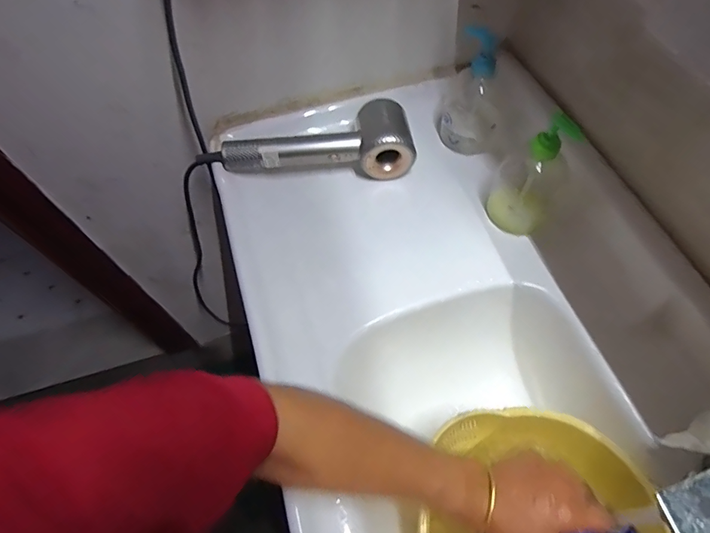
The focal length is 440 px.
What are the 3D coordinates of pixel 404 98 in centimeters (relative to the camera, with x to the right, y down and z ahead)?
(7.5, -25.4, 65.5)

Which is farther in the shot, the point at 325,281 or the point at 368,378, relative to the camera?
the point at 325,281

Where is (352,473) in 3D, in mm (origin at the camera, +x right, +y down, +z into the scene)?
(-1, 157, 331)

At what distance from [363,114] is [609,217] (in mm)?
344

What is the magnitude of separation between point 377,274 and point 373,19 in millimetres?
339

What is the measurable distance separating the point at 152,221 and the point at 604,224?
0.72 m

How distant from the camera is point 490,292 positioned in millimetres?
530

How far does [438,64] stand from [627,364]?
19.31 inches

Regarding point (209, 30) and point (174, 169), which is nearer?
point (209, 30)

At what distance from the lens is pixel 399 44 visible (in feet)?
2.00

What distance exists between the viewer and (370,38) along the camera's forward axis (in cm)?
59.6

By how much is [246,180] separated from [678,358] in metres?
0.56

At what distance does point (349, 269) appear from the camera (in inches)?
24.27

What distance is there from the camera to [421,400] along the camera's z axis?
526 mm

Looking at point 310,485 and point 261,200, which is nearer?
point 310,485

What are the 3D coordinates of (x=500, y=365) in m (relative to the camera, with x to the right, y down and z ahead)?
(0.180, 0.122, 0.526)

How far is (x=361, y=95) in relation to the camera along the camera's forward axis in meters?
0.65

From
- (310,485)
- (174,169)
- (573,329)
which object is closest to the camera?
(310,485)

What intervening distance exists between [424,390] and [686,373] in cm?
27.9

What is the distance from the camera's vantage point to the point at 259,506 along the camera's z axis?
2.031 ft

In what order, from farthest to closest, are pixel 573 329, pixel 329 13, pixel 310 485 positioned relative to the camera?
pixel 329 13 > pixel 573 329 > pixel 310 485

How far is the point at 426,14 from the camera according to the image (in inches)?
22.89

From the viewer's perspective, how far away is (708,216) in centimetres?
45.9
